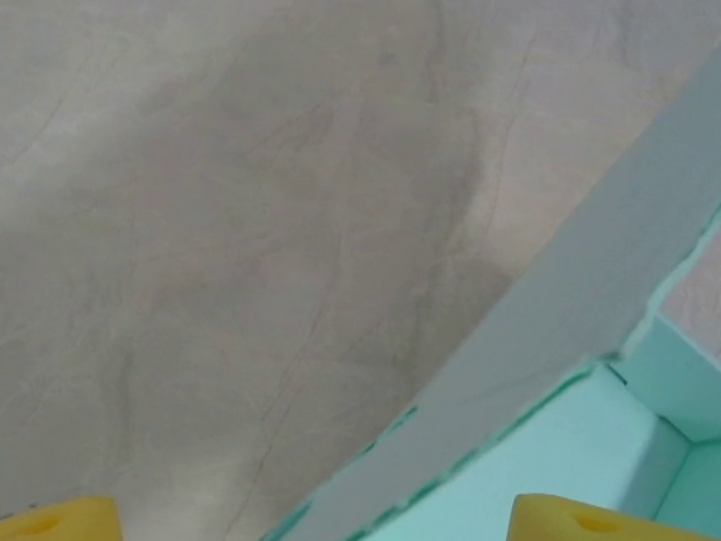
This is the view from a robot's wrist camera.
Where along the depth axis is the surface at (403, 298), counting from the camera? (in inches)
10 inches
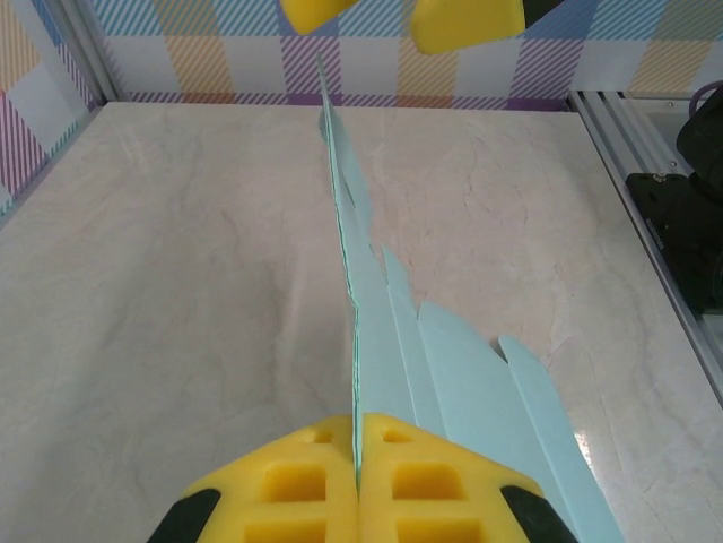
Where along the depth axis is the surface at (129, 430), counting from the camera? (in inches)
14 inches
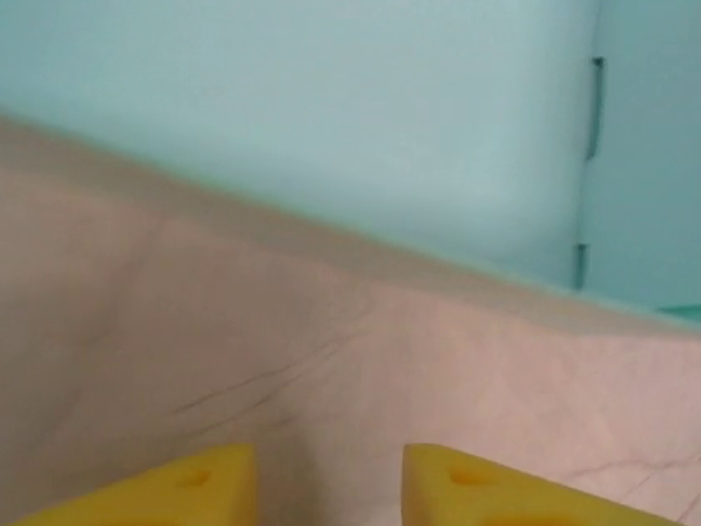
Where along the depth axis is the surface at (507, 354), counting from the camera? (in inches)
5 inches
